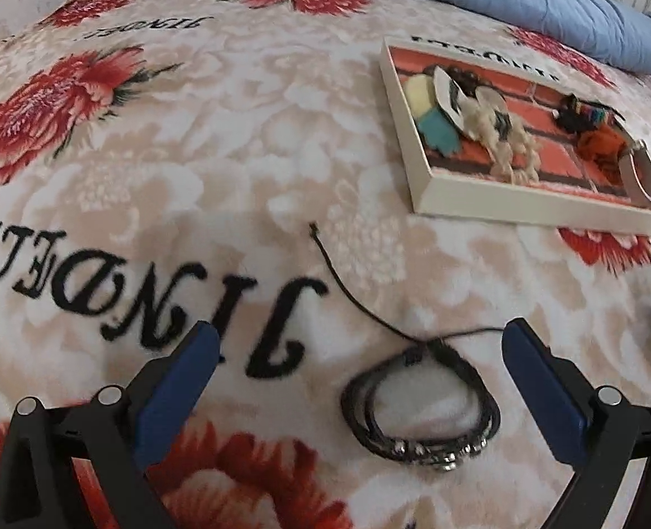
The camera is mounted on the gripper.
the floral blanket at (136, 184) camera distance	20.9 centimetres
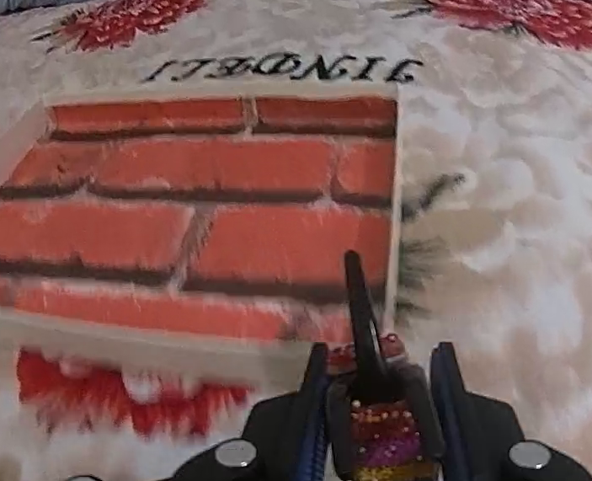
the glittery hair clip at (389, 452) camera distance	9.1 centimetres
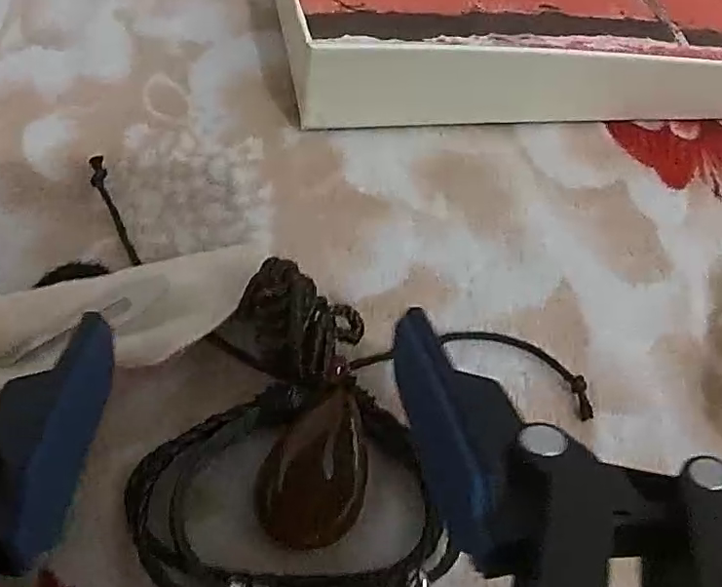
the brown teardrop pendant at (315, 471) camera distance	13.0 centimetres
